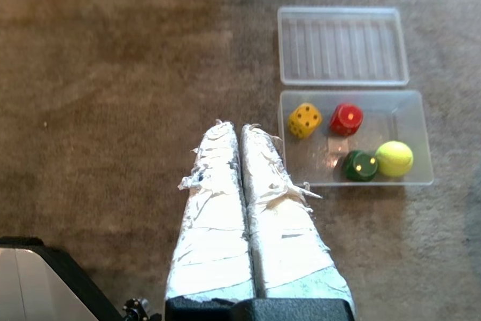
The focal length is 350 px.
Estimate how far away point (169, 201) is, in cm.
68.6
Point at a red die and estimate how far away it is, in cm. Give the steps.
Position in the image: (345, 119)
Edges: (340, 136), (353, 104)
Size in the image = sqrt((353 - 340)^2 + (136 - 104)^2) = 35 px
Real size: about 6.7 cm
Distance = focal length * real size / size in the image = 350 * 6.7 / 35 = 67.0 cm
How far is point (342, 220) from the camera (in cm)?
67.4
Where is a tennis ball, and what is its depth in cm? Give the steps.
Position in the image: (394, 158)
Edges: (391, 141), (399, 177)
Size in the image = sqrt((399 - 391)^2 + (177 - 141)^2) = 37 px
Real size: about 7.0 cm
Distance = focal length * real size / size in the image = 350 * 7.0 / 37 = 66.2 cm
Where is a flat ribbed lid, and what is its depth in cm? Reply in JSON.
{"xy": [342, 45], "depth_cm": 75.4}
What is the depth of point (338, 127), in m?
0.68
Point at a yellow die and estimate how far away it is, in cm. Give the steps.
Position in the image: (304, 120)
Edges: (291, 133), (316, 108)
Size in the image = sqrt((316 - 291)^2 + (133 - 108)^2) = 35 px
Real size: about 6.8 cm
Distance = focal length * real size / size in the image = 350 * 6.8 / 35 = 68.0 cm
